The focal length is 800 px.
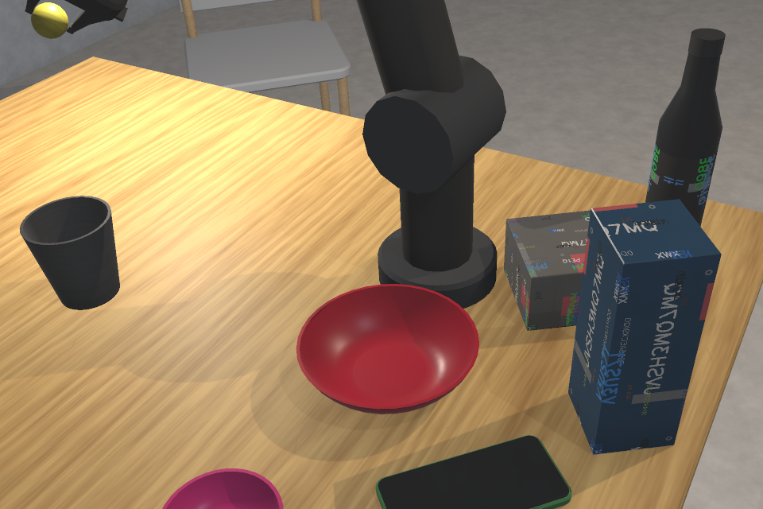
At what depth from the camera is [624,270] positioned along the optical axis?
1.754 ft

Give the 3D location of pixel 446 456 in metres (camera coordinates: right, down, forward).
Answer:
(0.053, 0.165, 0.652)

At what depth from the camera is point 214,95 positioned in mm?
1238

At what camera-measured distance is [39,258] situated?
0.784 metres

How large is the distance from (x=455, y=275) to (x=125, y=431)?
0.336 meters

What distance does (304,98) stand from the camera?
309.4cm

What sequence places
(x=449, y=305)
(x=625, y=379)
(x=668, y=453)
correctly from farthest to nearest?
(x=449, y=305) > (x=668, y=453) > (x=625, y=379)

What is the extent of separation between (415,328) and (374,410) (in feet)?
0.437

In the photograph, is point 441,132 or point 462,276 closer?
point 441,132

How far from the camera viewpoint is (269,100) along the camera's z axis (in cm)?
121.4

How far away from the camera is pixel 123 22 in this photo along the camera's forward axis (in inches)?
149.54

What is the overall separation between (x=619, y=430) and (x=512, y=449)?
0.085 m

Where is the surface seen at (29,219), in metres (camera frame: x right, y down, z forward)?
(-0.355, -0.035, 0.808)

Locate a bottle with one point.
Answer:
(690, 130)

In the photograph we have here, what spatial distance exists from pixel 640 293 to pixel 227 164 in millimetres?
657

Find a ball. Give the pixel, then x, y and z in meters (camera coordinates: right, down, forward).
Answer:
(49, 21), at (-0.402, -0.282, 0.968)

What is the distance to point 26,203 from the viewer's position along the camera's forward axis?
100.8cm

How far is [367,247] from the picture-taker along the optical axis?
2.929 feet
